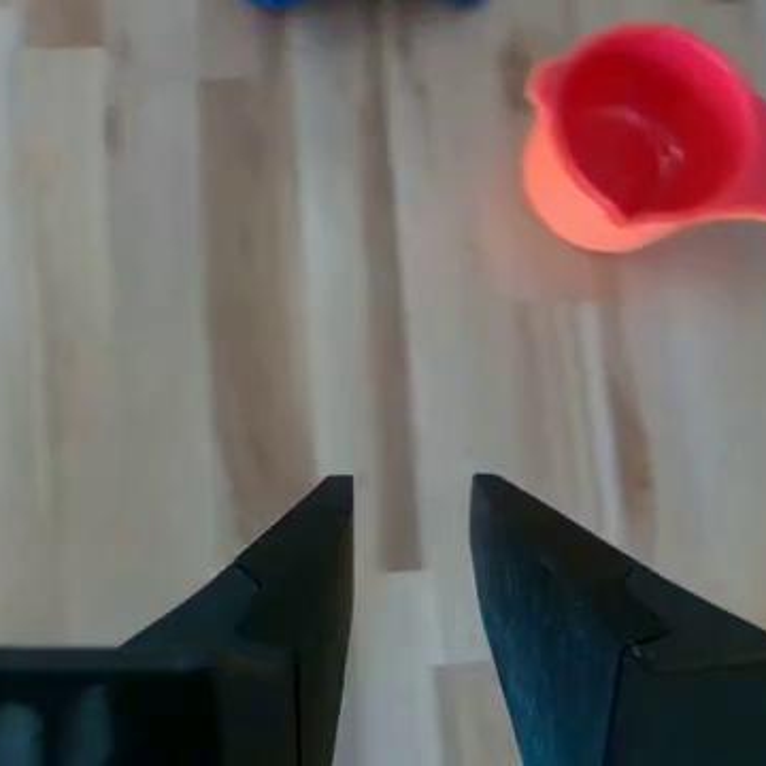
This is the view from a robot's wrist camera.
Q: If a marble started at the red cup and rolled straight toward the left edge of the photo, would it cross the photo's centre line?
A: yes
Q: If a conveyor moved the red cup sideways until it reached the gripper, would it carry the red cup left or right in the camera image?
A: left
